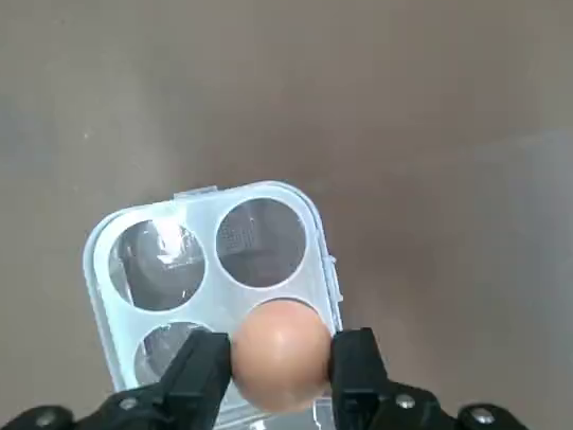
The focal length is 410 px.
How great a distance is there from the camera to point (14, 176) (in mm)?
196

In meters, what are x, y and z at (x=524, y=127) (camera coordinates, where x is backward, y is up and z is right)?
(-0.230, 0.051, 0.139)

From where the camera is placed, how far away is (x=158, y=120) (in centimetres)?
20.3

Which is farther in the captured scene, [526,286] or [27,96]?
[526,286]

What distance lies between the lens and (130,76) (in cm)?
20.1

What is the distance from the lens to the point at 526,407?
0.780 ft

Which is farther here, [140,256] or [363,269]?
[363,269]

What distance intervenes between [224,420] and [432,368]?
0.121 m

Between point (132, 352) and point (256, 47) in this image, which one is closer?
point (132, 352)

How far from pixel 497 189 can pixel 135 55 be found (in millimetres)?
206

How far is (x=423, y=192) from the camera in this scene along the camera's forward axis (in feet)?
0.732

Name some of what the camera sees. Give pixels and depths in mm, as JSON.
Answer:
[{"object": "egg", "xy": [281, 354], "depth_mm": 122}]

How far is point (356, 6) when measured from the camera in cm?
21.4

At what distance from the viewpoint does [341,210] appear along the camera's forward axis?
8.55 inches

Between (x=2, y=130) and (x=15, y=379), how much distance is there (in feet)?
0.385

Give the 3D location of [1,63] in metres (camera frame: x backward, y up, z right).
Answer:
(-0.194, 0.070, -0.130)

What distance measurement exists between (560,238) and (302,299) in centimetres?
16.7

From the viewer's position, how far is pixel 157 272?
0.665 ft
